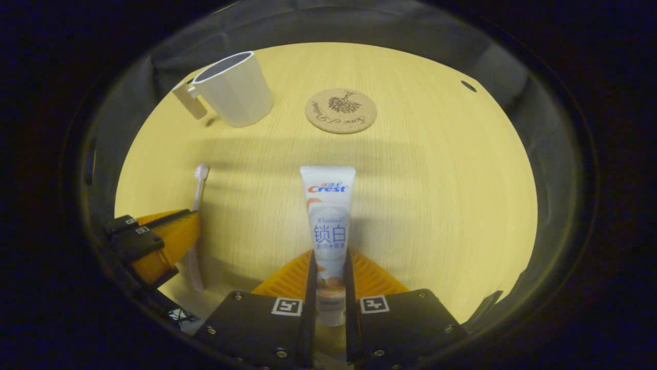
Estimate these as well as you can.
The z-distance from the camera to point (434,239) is 14.1 centimetres.
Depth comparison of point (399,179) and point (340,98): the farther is point (340,98).
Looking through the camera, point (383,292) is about 7.6 centimetres away.
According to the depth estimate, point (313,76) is 21.7 centimetres from the camera.
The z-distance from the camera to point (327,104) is 18.8 centimetres.
